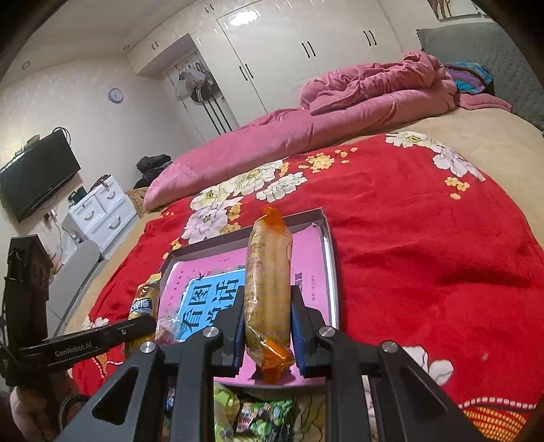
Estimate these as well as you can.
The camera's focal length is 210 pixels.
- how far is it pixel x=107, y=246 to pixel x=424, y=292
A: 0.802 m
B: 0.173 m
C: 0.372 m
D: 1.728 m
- D
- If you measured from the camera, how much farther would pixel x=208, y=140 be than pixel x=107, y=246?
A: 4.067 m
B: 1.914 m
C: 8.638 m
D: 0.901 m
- B
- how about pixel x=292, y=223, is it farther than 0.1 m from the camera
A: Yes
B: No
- A
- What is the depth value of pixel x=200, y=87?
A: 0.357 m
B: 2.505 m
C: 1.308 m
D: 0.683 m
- B
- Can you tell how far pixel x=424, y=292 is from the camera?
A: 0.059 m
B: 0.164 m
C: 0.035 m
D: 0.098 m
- B
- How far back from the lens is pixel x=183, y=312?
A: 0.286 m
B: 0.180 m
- A
